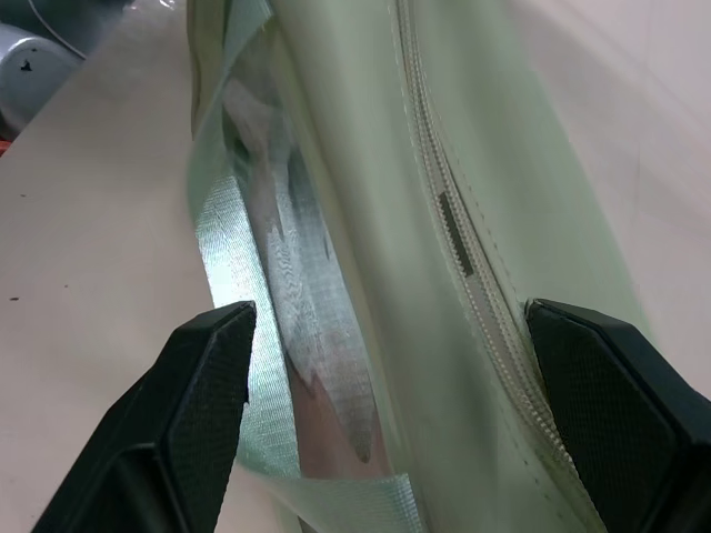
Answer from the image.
(1) How far is the spot at column 479, row 436 away from the spot at column 377, row 197? (in cm) Just the number.
Solution: 5.4
(2) Tell me how far into the scene the spot at column 376, row 237 sits, measured from the camera. (in cm) Just the number.
Solution: 9.4
(3) How far away from the viewer does the spot at column 377, row 197 sit? (in cm) Just the number.
Solution: 9.4
(4) the camera and the spot at column 358, row 260 less than 4cm apart?
Solution: No
